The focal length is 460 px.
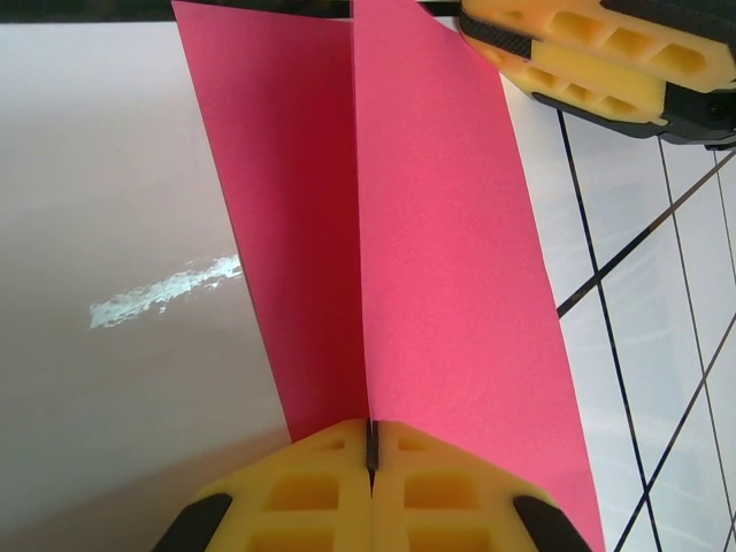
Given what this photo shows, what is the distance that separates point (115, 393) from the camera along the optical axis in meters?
0.069

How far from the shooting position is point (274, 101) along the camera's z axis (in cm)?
8.9

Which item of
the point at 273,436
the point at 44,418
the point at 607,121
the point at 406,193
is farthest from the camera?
the point at 607,121

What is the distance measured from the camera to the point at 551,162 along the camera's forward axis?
0.158 metres

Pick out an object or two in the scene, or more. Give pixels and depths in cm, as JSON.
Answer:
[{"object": "matte paper", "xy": [437, 229], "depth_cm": 11.5}]

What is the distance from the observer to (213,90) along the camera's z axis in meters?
0.081

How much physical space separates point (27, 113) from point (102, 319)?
0.102ft

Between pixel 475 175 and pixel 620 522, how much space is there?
0.152 m

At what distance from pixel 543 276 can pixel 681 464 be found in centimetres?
15.7

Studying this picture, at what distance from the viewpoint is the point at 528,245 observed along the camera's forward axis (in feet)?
0.472

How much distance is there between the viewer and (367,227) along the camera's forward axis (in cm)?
10.1

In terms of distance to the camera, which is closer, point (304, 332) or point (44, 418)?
point (44, 418)

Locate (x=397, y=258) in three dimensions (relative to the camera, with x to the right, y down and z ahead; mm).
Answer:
(7, -5, 106)

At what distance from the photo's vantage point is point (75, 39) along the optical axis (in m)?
0.068

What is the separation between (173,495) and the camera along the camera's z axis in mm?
74

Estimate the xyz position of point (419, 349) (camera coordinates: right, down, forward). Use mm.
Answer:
(13, 17, 109)

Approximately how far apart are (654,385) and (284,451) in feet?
0.648

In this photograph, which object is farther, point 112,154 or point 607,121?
point 607,121
